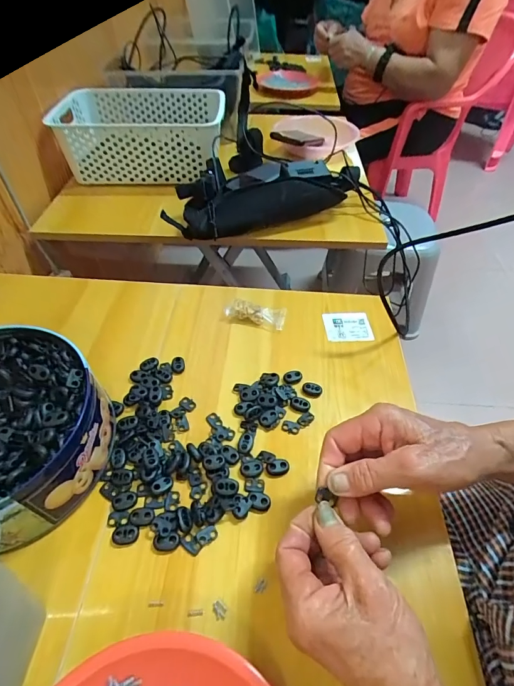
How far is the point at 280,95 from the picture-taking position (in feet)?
3.35

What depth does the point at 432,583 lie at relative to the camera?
30.4cm

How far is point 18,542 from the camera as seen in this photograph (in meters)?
0.30

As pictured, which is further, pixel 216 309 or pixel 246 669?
pixel 216 309

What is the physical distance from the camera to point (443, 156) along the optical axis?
4.329 feet

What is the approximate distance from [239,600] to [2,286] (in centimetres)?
49.0

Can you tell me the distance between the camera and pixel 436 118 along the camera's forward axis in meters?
1.15

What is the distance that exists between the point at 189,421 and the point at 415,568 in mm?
243

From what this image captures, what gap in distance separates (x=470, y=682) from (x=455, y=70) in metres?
1.31

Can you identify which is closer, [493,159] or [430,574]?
[430,574]

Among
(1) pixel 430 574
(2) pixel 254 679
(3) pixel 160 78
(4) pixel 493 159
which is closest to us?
(2) pixel 254 679

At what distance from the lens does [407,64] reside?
3.432 feet

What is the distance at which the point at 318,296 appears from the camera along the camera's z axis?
0.52 meters

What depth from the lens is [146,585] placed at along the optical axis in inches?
11.56

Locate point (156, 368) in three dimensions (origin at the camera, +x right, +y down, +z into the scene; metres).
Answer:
(-0.115, 0.029, 0.425)

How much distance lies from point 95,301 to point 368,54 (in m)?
1.09

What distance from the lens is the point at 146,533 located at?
1.048 ft

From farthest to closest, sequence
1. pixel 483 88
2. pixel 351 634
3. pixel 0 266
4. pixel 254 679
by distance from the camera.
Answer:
pixel 483 88, pixel 0 266, pixel 254 679, pixel 351 634

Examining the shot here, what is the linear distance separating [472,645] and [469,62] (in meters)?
1.31

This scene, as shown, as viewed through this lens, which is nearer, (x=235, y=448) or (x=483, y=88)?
(x=235, y=448)

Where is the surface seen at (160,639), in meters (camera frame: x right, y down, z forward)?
(-0.065, 0.201, 0.252)

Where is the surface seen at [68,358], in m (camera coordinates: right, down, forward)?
(-0.179, 0.015, 0.353)

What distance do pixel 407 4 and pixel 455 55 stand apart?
209 millimetres
